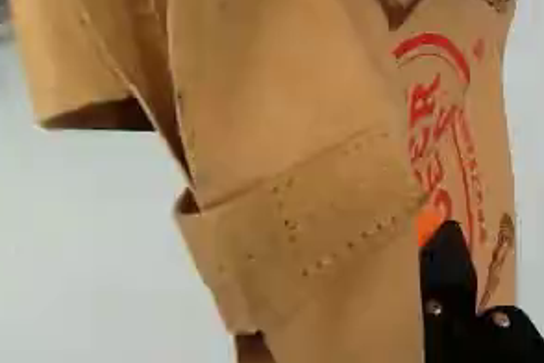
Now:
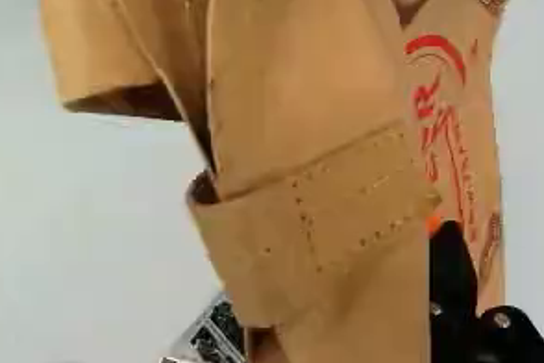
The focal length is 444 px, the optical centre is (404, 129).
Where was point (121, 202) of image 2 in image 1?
[147, 265]
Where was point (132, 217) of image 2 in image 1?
[158, 281]
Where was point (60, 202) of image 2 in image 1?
[85, 268]
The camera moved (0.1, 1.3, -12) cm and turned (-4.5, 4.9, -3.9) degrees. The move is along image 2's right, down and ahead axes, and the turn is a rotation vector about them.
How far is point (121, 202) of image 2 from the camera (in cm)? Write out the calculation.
Match in image 1: (147, 265)
Lens distortion: small
Corrected for the turn = (147, 265) rotated by (4.5, -4.9, 3.9) degrees = (91, 215)
Shift in x = 91 - 121 = -30 px
Pixels from centre = 91 - 404 = -313 px
Depth = (focal length * move right - pixels from centre * move ahead) / shift = (444 * 0.1 - (-313) * (-12)) / (-30) = (44.4 - 3756) / (-30) = -3711.6 / (-30) = 123.7 cm
